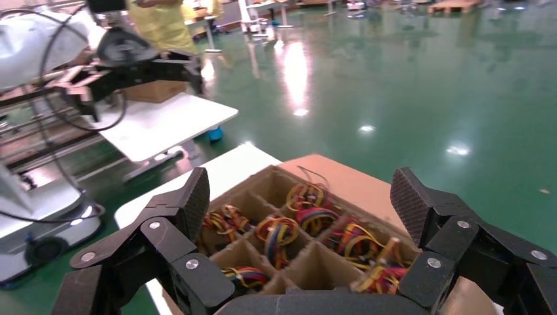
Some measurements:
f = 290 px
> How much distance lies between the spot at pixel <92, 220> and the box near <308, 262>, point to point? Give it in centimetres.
163.3cm
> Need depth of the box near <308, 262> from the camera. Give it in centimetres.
44.3cm
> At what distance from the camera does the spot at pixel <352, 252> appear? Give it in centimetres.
42.1cm
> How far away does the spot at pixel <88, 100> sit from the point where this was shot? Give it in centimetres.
27.3cm
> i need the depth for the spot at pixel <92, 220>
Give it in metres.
1.622m
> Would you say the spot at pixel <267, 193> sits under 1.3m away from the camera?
yes
